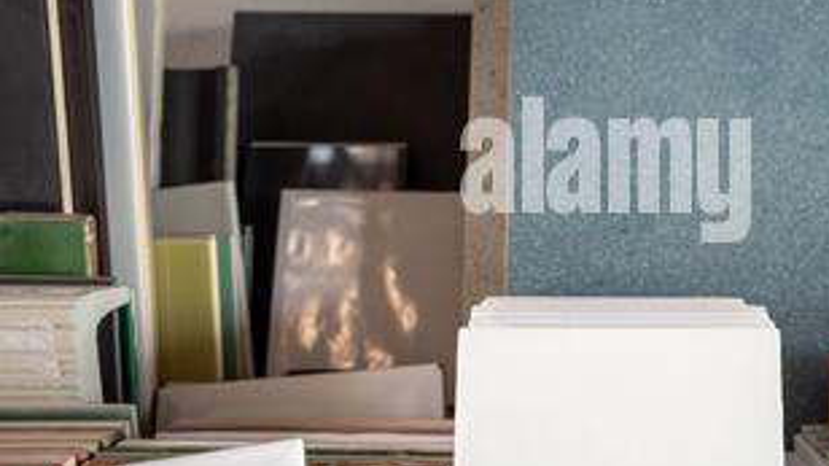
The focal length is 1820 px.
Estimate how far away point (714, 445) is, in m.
0.800
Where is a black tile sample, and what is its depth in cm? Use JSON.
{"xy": [82, 90], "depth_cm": 94.8}
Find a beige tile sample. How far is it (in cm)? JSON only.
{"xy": [499, 109], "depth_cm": 108.9}
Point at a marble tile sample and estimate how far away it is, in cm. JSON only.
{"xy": [827, 160], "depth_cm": 93.3}
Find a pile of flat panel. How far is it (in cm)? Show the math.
Location: (620, 440)
Edges: (456, 440), (781, 443)
Apparent size = sqrt((781 - 456)**2 + (443 - 440)**2) = 325 px
True size ~ 14.3 cm
Distance from the camera = focal length * true size / apparent size = 1820 * 14.3 / 325 = 80.1 cm
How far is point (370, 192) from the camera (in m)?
1.120
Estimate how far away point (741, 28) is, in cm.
94.0
